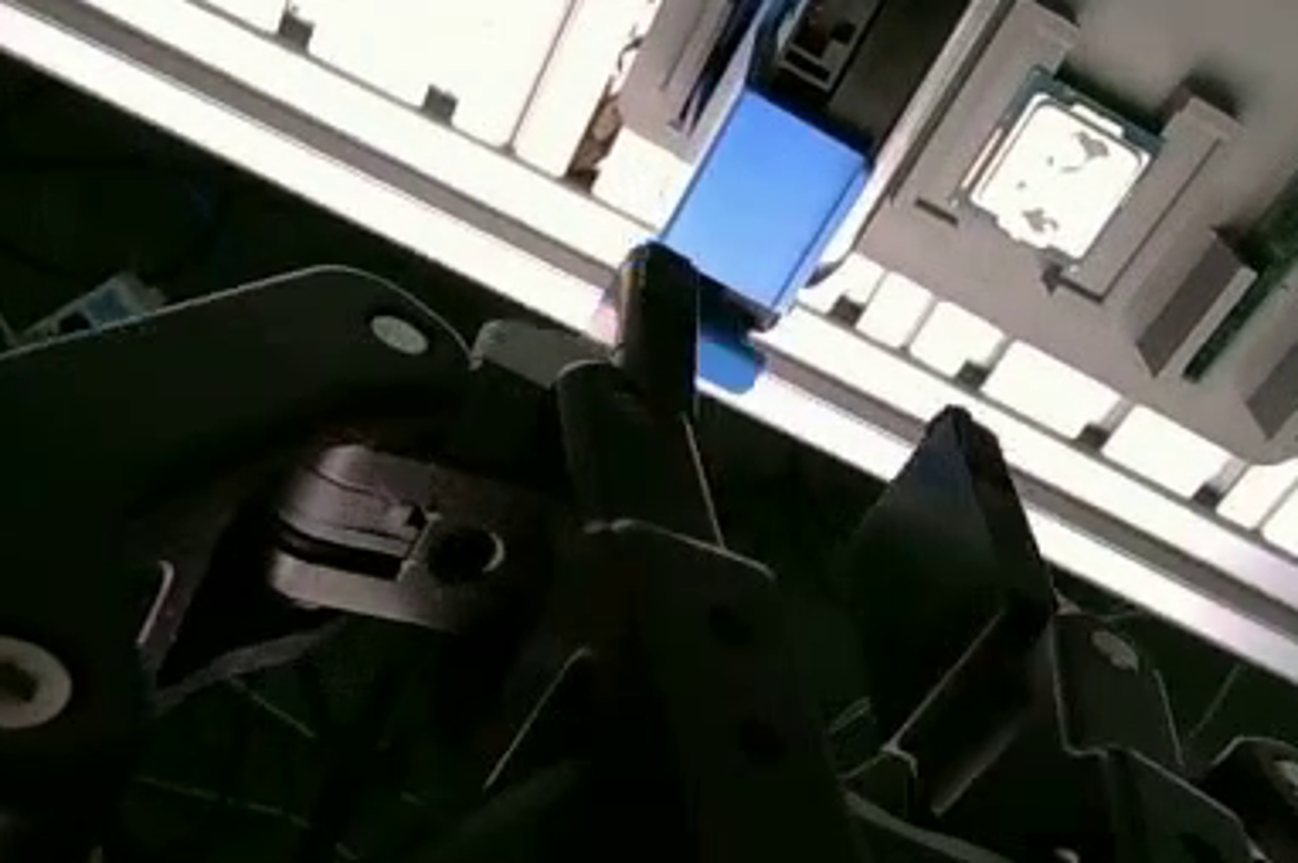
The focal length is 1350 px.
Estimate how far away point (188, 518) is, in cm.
8.9
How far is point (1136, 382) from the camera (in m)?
0.361
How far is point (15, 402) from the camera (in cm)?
8.4
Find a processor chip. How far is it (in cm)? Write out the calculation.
Position in the image: (1058, 168)
Edge pixels: (1011, 236), (1100, 112)
Apparent span = √((1100 − 1011)² + (236 − 112)²) = 153 px
Physical span ≈ 3.5 cm
Depth = focal length × physical span / apparent span = 1350 × 3.5 / 153 = 30.9 cm
